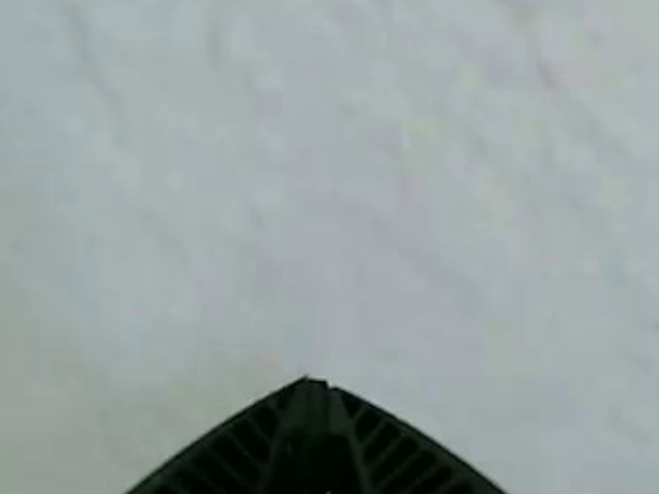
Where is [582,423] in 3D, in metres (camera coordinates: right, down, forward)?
(0.042, 0.030, 0.133)

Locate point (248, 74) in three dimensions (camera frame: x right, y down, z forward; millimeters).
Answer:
(-15, -32, 153)

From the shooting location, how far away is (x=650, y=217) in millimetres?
138

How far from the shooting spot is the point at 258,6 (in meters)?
0.155

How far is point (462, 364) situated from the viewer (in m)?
0.137

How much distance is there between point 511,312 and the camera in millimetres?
138

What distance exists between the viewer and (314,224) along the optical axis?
0.478 ft

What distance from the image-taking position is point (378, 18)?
0.151 m

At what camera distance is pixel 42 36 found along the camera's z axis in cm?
16.0

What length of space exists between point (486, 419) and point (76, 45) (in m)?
0.103

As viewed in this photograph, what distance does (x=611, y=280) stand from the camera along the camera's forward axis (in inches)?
5.38

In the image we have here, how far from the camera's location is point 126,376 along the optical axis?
0.145 m

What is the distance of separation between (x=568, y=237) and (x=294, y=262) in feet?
0.158

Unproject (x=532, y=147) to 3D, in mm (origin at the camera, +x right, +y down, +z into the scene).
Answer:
(36, -18, 143)

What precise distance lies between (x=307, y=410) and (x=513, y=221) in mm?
51

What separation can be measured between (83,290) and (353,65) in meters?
0.064

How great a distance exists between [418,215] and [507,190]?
0.054ft
